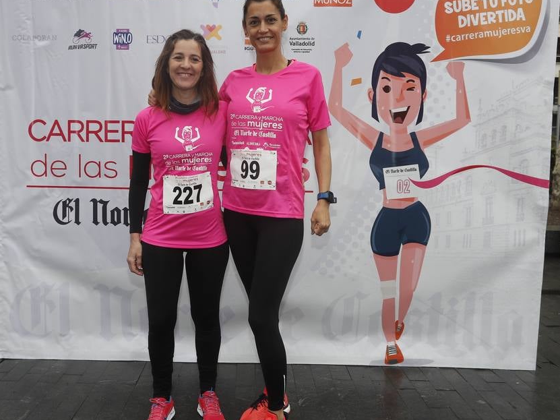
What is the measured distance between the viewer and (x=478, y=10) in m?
3.77

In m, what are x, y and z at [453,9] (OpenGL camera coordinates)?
(1.10, 1.28, -3.77)

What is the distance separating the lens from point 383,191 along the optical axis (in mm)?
3918

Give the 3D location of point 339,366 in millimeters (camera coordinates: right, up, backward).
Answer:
(397, -1055, -4039)

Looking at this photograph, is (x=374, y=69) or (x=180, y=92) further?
(x=374, y=69)

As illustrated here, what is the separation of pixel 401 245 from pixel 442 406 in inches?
40.1

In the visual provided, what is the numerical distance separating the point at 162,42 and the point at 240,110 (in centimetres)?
119

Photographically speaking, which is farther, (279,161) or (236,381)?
(236,381)

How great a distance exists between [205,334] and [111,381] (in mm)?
976

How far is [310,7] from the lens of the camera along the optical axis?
374 cm

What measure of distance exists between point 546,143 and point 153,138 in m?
2.53

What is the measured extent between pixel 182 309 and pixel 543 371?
2471 mm

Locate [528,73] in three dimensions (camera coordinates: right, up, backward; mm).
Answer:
(1581, 875, -3816)

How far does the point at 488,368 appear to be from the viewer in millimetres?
4061

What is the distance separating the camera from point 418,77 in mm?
3841

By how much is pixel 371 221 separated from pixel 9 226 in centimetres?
243

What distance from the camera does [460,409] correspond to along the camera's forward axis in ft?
11.4

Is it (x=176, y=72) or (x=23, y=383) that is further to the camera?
(x=23, y=383)

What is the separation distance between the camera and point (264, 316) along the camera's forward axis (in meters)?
2.87

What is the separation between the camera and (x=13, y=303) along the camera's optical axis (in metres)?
3.93

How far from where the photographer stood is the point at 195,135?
2850mm
